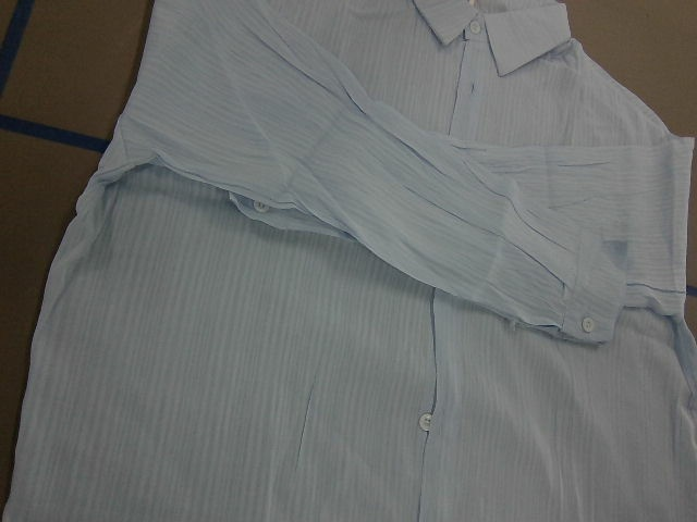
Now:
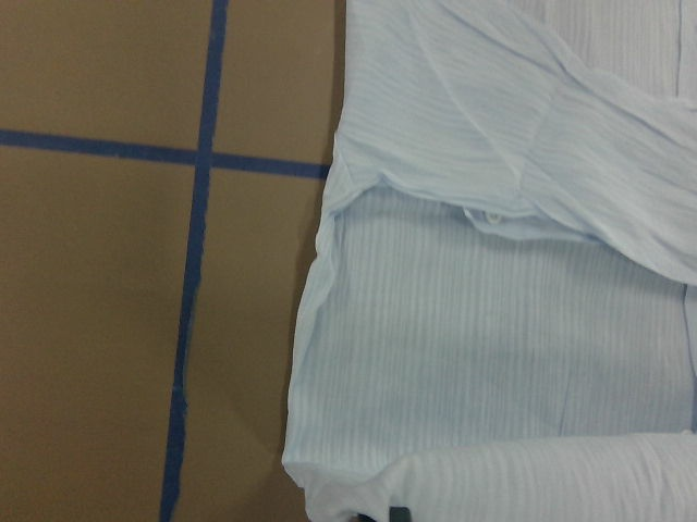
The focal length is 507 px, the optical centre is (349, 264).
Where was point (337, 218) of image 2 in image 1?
[108, 186]
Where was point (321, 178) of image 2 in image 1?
[101, 151]
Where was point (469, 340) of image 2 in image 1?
[227, 314]
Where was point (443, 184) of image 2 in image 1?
[217, 170]
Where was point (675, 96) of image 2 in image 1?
[447, 135]
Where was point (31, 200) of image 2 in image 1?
out of view
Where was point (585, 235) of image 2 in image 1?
[341, 232]
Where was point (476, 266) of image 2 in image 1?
[243, 249]
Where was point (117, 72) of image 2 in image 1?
out of view
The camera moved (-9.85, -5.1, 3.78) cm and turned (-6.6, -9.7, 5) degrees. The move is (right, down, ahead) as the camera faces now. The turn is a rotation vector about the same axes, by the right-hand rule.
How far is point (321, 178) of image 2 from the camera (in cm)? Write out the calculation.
Same point in image 1: (101, 151)
Lens distortion: small
Corrected for the turn = (101, 151) rotated by (6.6, 9.7, -5) degrees = (184, 116)
Parallax in x = 184 - 321 = -137 px
Pixels from centre = 184 - 349 = -165 px
Depth = (focal length · move right - pixels from centre · move ahead) / parallax = (507 · (-9.85) - (-165) · 3.78) / (-137) = (-4993.95 - (-623.7)) / (-137) = -4370.25 / (-137) = 31.9 cm
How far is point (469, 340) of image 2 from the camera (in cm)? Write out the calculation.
Same point in image 1: (227, 314)
Lens distortion: small
Corrected for the turn = (227, 314) rotated by (6.6, 9.7, -5) degrees = (318, 261)
Parallax in x = 318 - 469 = -151 px
Pixels from centre = 318 - 349 = -31 px
Depth = (focal length · move right - pixels from centre · move ahead) / parallax = (507 · (-9.85) - (-31) · 3.78) / (-151) = (-4993.95 - (-117.18)) / (-151) = -4876.77 / (-151) = 32.3 cm
